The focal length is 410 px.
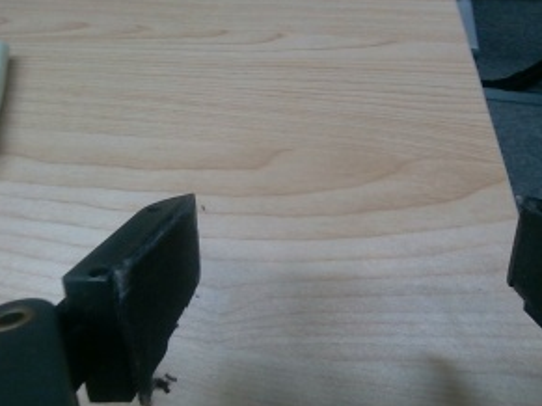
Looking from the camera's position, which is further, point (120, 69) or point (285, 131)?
point (120, 69)

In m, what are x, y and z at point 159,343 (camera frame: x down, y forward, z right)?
(0.026, 0.079, -0.021)

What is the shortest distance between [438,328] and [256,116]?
12.1 centimetres

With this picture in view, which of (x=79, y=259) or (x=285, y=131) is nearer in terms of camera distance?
(x=79, y=259)

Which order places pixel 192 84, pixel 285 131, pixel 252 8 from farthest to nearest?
pixel 252 8 → pixel 192 84 → pixel 285 131

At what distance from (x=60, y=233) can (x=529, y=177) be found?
102.0 cm

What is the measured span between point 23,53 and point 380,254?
0.22 meters

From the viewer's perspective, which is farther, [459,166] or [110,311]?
[459,166]

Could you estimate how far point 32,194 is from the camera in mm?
167

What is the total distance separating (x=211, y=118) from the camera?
191mm

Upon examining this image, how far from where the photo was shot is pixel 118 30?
248 millimetres

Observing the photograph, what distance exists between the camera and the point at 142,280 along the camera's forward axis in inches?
2.84

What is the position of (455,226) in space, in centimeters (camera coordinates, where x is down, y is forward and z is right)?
(0.9, 14.3, 6.8)

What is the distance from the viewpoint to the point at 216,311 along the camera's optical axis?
0.13 metres

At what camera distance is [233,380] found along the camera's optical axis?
116 millimetres

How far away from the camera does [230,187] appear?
0.534 feet

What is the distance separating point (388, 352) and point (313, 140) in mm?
95

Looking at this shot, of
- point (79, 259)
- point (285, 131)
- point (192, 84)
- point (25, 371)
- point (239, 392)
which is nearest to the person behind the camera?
point (25, 371)

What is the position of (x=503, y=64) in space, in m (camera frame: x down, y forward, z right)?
(-0.412, 1.125, 0.689)

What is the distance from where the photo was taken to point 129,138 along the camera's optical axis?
18.5cm

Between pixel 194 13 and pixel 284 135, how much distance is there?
0.13m

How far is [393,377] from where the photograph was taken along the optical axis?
0.368 feet

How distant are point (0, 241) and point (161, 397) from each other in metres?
0.09
